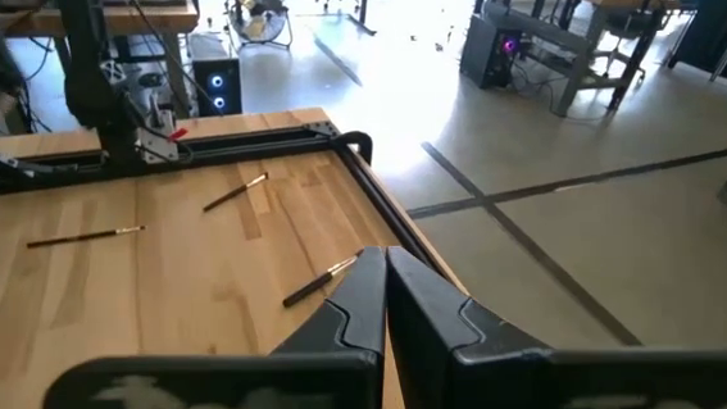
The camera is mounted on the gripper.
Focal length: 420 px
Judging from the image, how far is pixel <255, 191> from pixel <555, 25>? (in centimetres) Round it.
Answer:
355
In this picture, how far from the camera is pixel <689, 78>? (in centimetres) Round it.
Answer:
426
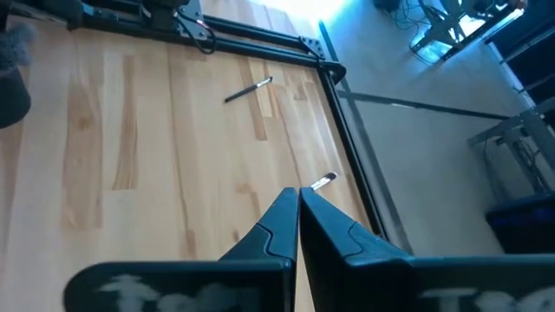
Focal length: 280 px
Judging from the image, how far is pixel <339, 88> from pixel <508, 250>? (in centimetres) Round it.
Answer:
189
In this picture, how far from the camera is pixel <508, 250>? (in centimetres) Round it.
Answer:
224
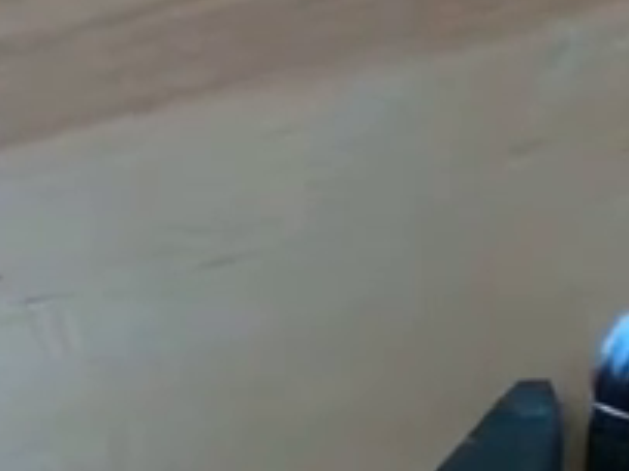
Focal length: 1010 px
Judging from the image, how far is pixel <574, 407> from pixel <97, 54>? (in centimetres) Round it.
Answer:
6
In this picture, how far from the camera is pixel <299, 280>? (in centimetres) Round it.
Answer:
11
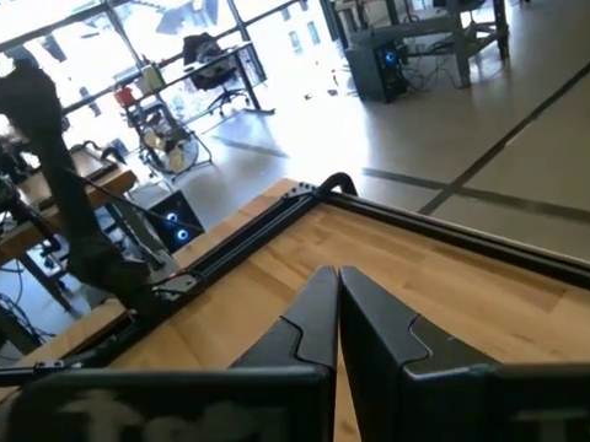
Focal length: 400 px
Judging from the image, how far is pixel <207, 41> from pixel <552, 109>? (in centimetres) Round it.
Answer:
361
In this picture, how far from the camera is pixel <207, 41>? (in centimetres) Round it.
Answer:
453
